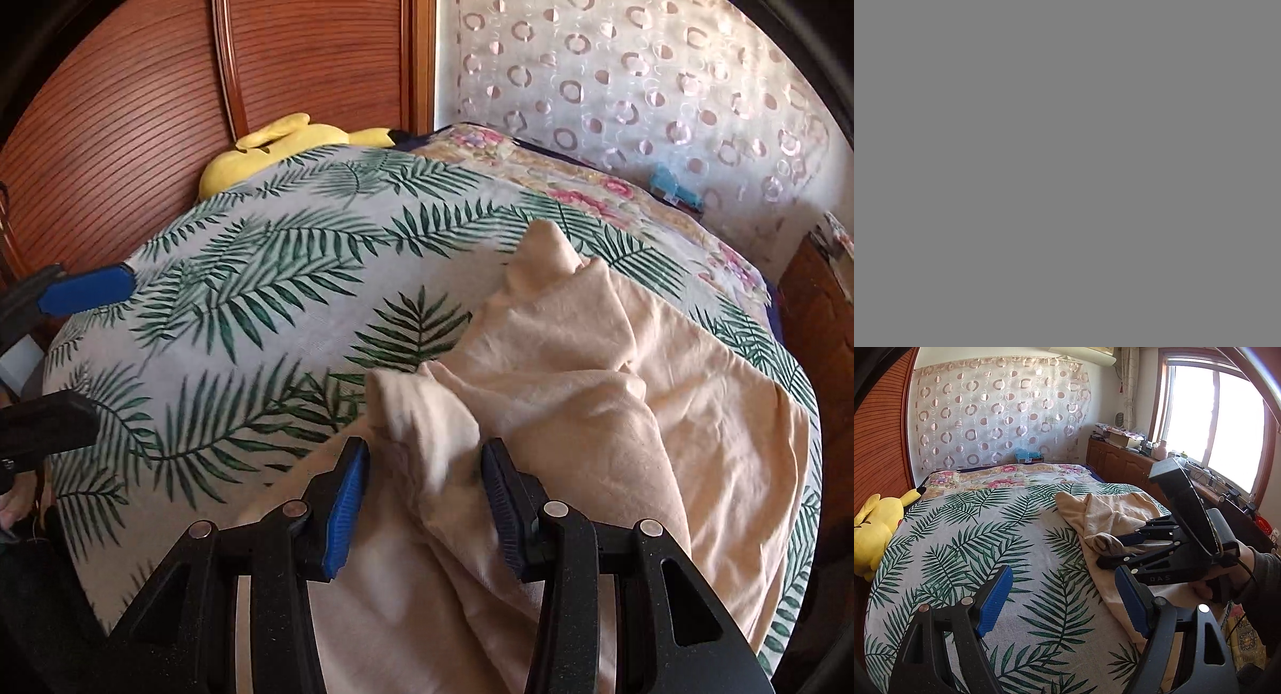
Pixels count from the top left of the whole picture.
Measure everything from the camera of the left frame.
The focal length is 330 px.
**Question:** How far away does the beige garment at (613, 404) sit from the point where this was shot, in mm?
**Answer:** Around 121 mm.

**Question:** How far away does the spot at (157, 289) sit from the point where this was shot, in mm?
**Answer:** Around 211 mm.

**Question:** How far away does the spot at (656, 256) sit from the point where this was shot, in mm?
**Answer:** Around 238 mm.

**Question:** How far away does the spot at (229, 230) sit from the point where this was shot, in mm?
**Answer:** Around 255 mm.

